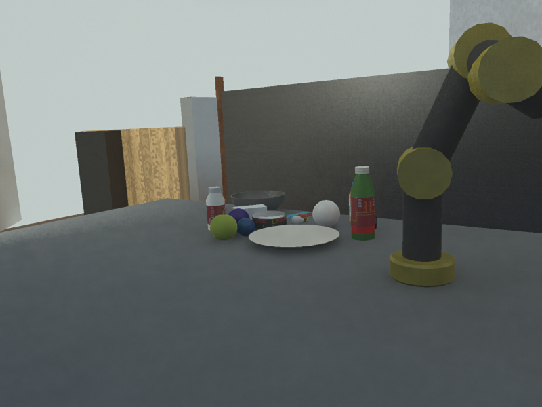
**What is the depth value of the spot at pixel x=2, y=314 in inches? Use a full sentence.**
The spot at pixel x=2, y=314 lies at roughly 26.7 in from the camera.

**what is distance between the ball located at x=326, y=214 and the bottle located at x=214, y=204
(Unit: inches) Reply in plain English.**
Straight-line distance, the ball located at x=326, y=214 to the bottle located at x=214, y=204: 10.8 in.

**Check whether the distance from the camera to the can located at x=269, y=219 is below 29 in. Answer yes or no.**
no

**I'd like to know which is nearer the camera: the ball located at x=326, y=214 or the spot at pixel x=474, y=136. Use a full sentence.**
From the camera's viewpoint, the closer of the ball located at x=326, y=214 and the spot at pixel x=474, y=136 is the ball located at x=326, y=214.

